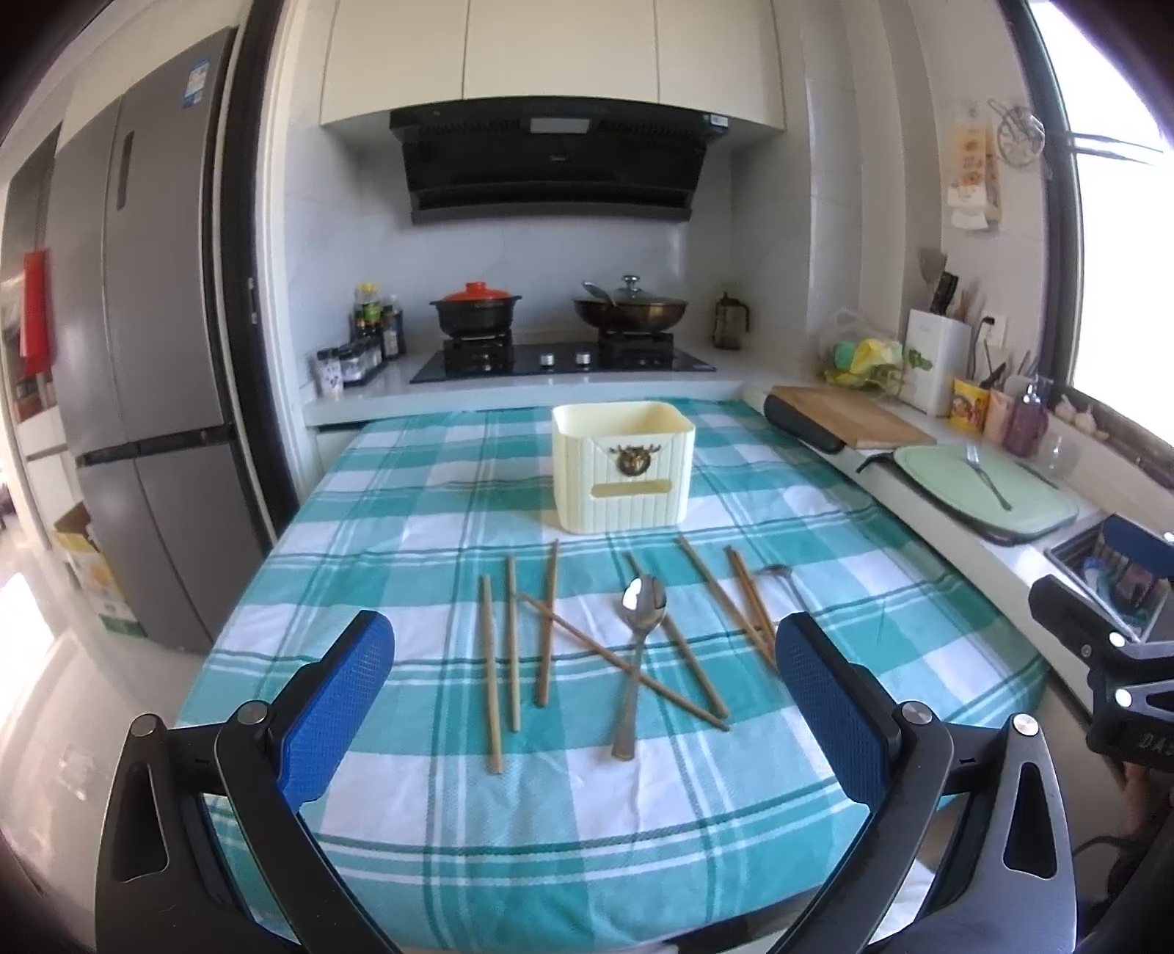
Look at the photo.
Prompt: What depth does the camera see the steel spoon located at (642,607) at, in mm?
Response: 405 millimeters

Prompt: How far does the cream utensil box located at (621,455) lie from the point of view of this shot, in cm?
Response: 50.0 centimeters

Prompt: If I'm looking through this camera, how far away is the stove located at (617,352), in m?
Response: 1.162 meters

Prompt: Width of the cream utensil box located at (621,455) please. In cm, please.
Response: 16.2 centimeters

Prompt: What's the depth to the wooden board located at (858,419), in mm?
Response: 720 millimeters

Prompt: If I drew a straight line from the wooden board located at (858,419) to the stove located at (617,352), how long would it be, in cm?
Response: 64.9 centimeters

